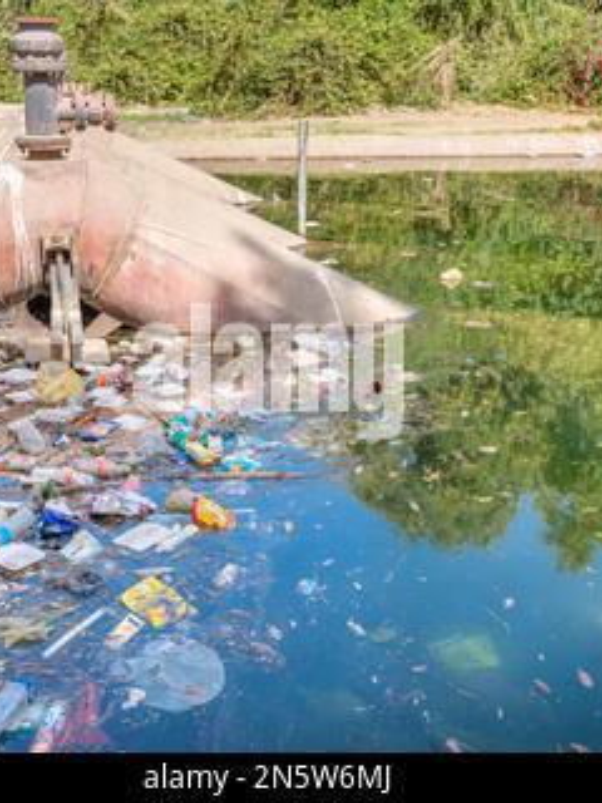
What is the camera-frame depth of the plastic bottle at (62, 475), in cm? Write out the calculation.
Edges: (30, 472), (95, 479)
Real size across the line of sight ≈ 27.3 cm
Size in the image = √((95 − 30)² + (479 − 472)²) = 65 px
Focal length ≈ 1010 px
Depth = focal length × real size / size in the image = 1010 × 27.3 / 65 = 424.2 cm
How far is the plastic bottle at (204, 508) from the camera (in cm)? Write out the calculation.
Edges: (169, 493), (232, 528)
Real size across the line of sight ≈ 27.8 cm
Size in the image = √((232 − 169)² + (528 − 493)²) = 72 px
Depth = focal length × real size / size in the image = 1010 × 27.8 / 72 = 390.0 cm
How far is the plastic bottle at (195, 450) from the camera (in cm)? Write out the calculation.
Edges: (169, 434), (221, 458)
Real size across the line of sight ≈ 25.0 cm
Size in the image = √((221 − 169)² + (458 − 434)²) = 57 px
Depth = focal length × real size / size in the image = 1010 × 25.0 / 57 = 443.0 cm
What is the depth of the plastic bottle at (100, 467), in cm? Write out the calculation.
Edges: (75, 459), (127, 475)
Real size across the line of sight ≈ 23.2 cm
Size in the image = √((127 − 75)² + (475 − 459)²) = 54 px
Depth = focal length × real size / size in the image = 1010 × 23.2 / 54 = 433.9 cm
